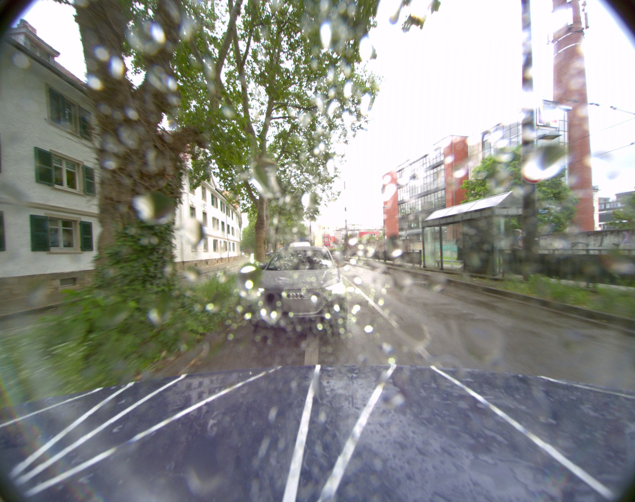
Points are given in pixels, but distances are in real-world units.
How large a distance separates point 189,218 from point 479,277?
2343cm

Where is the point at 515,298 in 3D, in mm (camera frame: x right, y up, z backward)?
(5476, -1251, -6216)

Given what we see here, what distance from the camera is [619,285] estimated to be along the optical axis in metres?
5.22

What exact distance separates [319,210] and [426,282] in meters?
14.1

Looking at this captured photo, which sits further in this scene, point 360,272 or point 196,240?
point 196,240

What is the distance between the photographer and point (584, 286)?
19.1 ft

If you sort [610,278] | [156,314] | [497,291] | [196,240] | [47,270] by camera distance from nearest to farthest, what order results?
1. [156,314]
2. [610,278]
3. [497,291]
4. [47,270]
5. [196,240]

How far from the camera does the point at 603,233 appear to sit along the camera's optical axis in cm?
1174

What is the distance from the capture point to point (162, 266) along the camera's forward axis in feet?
12.4

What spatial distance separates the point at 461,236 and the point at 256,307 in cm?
1049

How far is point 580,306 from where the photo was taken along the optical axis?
193 inches

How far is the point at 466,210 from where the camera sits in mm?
9898

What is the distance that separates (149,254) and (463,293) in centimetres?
902

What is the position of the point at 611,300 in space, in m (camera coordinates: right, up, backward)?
(5.80, -0.92, -4.42)

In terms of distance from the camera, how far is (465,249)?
9416 mm

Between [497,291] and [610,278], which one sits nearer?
[610,278]

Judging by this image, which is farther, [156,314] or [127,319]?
[156,314]

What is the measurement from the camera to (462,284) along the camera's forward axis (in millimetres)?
8460

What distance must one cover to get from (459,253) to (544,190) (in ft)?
65.6

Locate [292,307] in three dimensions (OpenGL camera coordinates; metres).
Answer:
(-0.40, -0.82, -3.44)

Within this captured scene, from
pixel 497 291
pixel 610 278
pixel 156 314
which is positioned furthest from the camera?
pixel 497 291

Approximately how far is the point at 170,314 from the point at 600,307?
26.9ft

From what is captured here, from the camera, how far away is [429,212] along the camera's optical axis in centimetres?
3794
